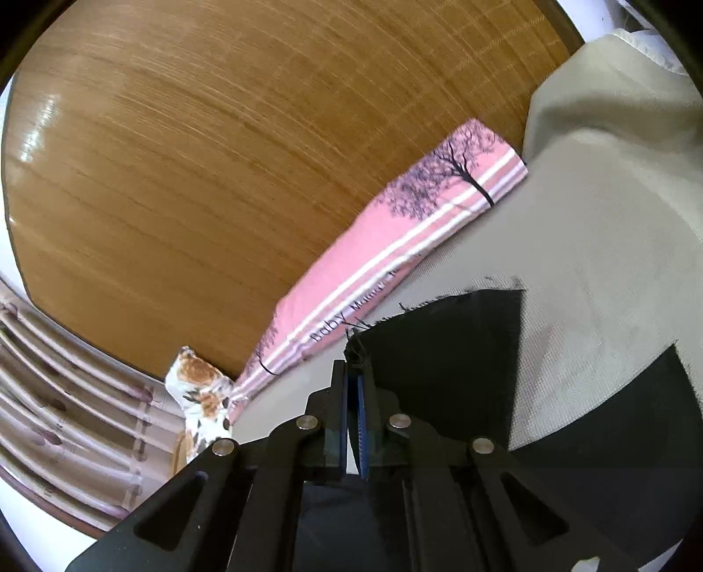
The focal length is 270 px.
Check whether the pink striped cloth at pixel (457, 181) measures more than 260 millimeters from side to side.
No
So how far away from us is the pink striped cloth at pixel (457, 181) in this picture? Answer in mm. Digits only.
345
